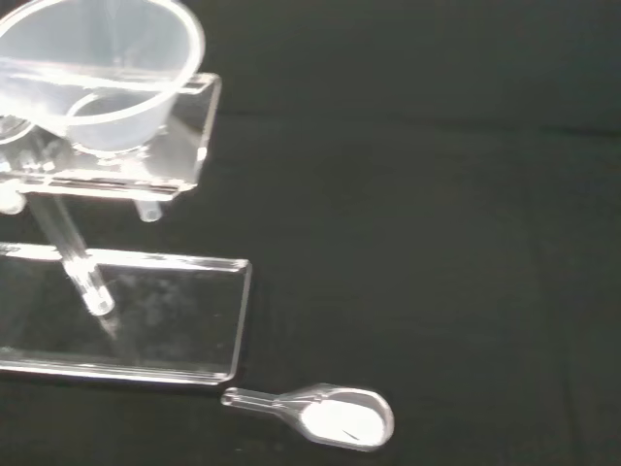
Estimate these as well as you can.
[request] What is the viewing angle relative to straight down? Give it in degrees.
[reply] 37
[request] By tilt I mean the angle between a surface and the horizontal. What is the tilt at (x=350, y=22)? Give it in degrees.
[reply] 0
